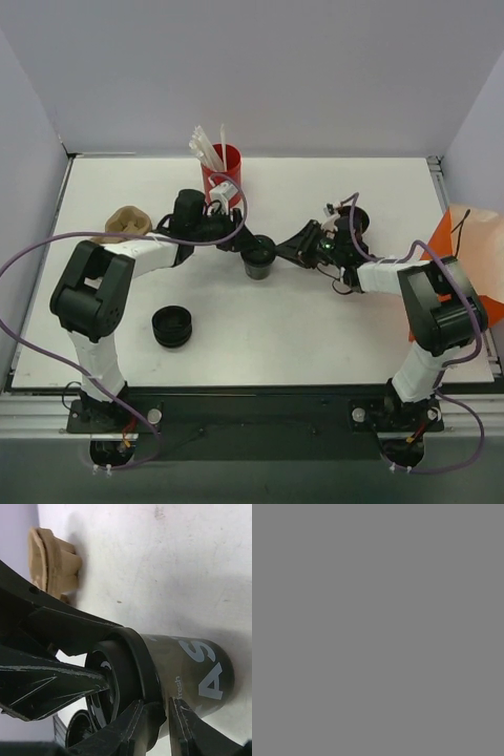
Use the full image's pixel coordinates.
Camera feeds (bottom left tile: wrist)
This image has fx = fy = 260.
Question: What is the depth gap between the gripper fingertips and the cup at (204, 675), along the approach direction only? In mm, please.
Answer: 29 millimetres

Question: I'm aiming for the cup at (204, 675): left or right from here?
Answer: right

